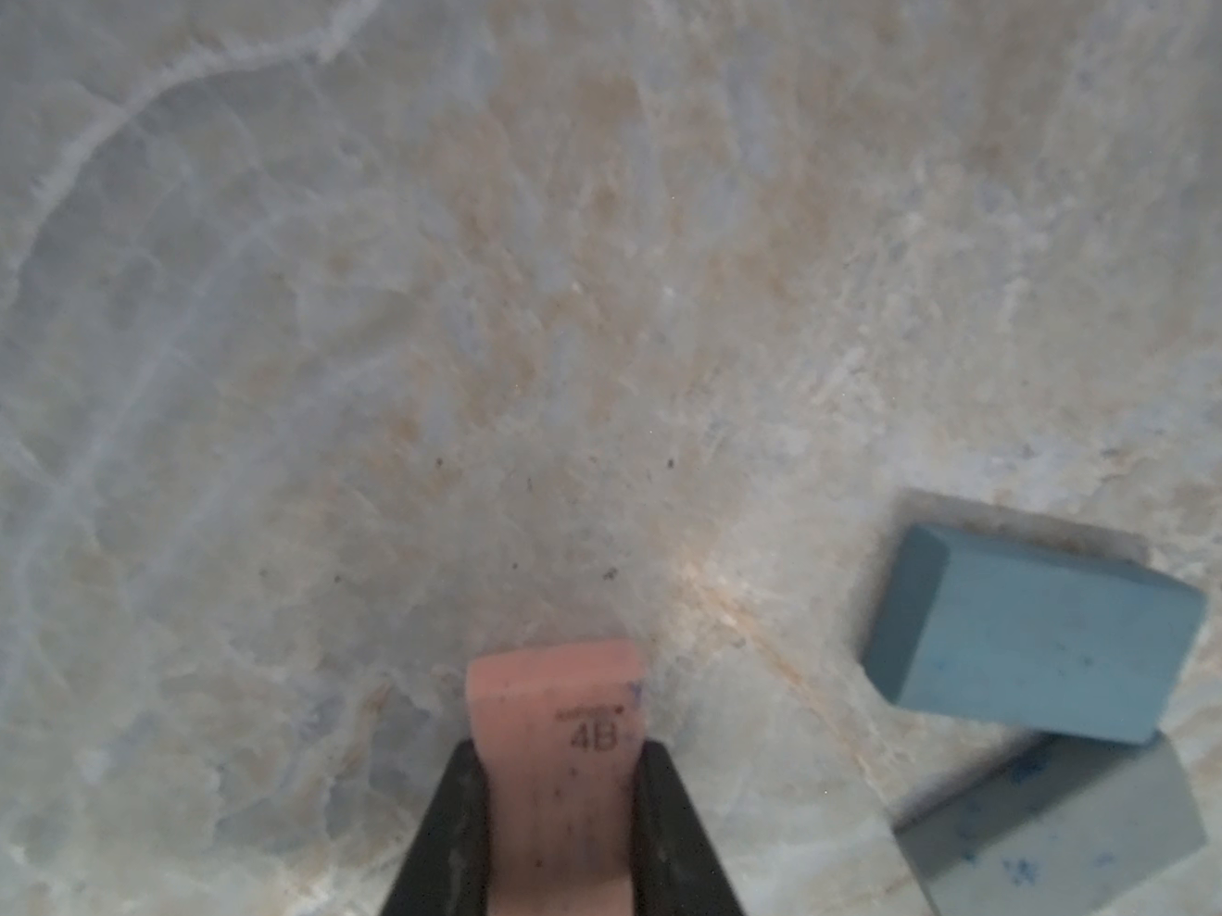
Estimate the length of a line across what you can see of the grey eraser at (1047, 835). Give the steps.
Physical span ≈ 4.5 cm
Edge pixels: (929, 903), (1180, 761)
Span in the image = √((1180 − 929)² + (903 − 761)²) = 288 px
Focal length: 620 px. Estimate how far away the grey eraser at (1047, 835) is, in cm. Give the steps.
Depth = focal length × physical span ÷ span in the image = 620 × 4.5 ÷ 288 = 9.7 cm
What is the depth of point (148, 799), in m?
0.093
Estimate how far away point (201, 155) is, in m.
0.074
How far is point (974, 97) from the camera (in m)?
0.080
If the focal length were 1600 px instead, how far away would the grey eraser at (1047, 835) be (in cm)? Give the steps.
Depth = focal length × physical span ÷ span in the image = 1600 × 4.5 ÷ 288 = 25.0 cm
